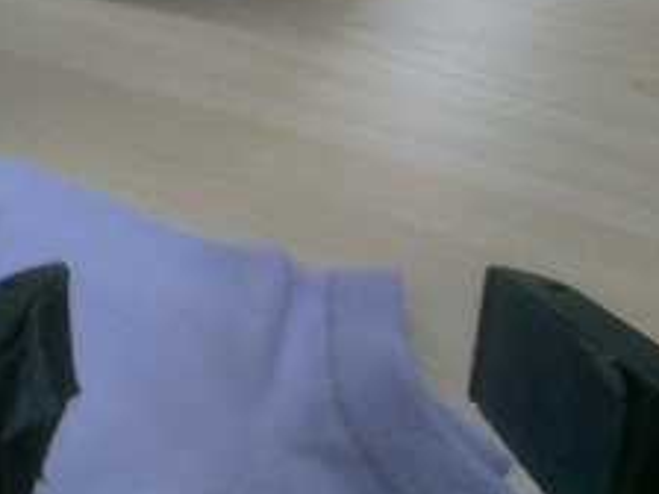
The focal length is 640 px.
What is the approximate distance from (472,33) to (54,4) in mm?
166

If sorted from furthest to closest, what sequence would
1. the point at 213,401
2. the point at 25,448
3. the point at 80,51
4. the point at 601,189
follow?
the point at 80,51 > the point at 601,189 > the point at 213,401 > the point at 25,448

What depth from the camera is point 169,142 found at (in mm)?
204

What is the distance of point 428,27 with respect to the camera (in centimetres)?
24.5

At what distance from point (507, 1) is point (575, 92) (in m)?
0.05

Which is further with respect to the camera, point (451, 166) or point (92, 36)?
point (92, 36)

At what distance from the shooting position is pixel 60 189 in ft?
0.61

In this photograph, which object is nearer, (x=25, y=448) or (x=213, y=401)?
(x=25, y=448)

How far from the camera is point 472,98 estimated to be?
222 millimetres

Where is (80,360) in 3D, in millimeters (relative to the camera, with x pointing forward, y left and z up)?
(153, 63, -29)

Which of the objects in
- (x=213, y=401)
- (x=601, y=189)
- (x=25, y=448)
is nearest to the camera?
(x=25, y=448)

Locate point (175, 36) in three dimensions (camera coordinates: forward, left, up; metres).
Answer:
(0.239, 0.059, 0.080)

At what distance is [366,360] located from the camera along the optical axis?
6.02 inches

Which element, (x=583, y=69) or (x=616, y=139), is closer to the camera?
(x=616, y=139)

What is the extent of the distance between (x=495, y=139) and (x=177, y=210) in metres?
0.10

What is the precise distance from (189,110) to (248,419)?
0.11 meters

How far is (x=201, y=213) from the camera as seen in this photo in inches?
7.36

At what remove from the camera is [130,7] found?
0.25 metres

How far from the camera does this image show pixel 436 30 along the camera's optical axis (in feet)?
0.80

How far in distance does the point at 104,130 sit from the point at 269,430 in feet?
0.39

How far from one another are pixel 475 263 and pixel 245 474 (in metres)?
0.08

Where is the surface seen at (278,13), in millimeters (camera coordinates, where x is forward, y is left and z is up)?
(250, 21, 90)

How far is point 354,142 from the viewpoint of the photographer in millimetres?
208
